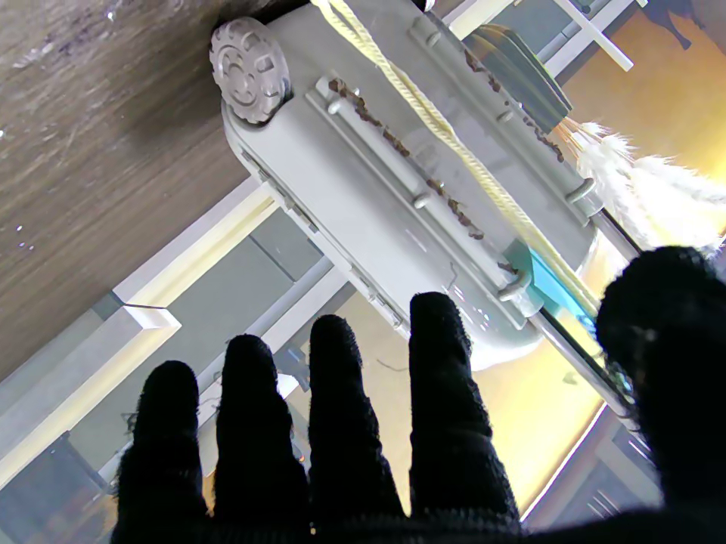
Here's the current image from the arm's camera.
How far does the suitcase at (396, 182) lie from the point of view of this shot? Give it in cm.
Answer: Roughly 26.7 cm.
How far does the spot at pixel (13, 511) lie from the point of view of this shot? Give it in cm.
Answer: Roughly 43.8 cm.
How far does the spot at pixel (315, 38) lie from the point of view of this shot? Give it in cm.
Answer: Roughly 26.0 cm.
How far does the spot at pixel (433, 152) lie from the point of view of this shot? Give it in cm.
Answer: Roughly 26.4 cm.
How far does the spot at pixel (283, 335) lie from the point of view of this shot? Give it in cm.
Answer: Roughly 55.0 cm.
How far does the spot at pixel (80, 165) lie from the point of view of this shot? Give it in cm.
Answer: Roughly 24.9 cm.
